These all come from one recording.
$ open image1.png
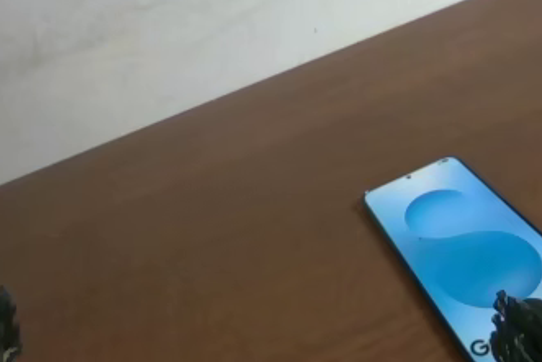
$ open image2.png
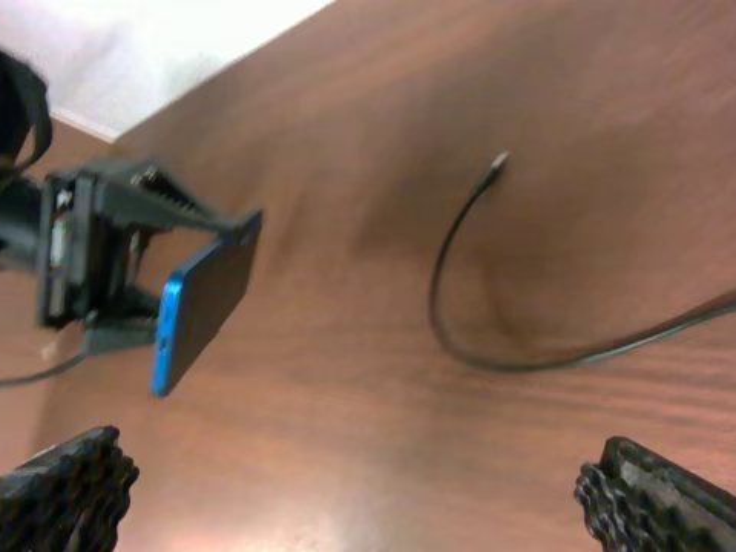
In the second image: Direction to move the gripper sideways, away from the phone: right.
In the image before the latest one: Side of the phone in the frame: right.
